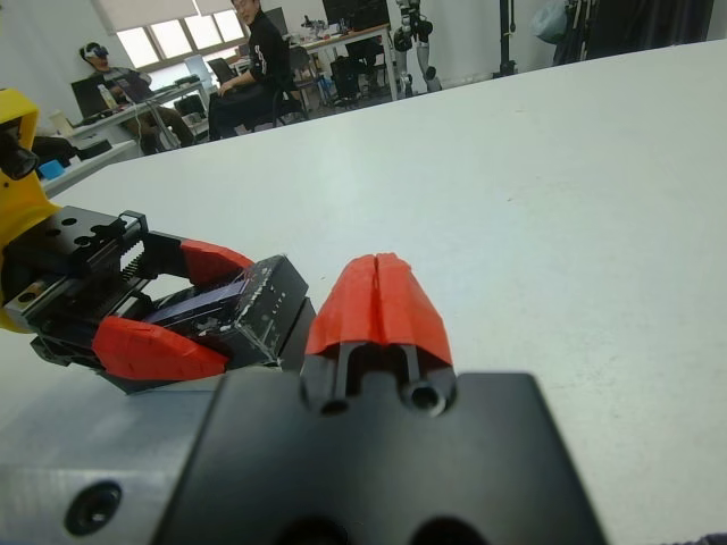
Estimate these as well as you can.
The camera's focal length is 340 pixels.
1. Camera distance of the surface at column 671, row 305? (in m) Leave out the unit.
0.136
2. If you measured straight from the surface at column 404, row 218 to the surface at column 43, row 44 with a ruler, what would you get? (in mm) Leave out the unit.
3990
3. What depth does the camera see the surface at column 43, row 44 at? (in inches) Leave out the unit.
99.6
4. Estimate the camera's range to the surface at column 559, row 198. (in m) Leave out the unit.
0.208
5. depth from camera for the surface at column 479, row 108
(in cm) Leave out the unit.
36.3
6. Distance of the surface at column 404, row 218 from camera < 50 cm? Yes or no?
yes
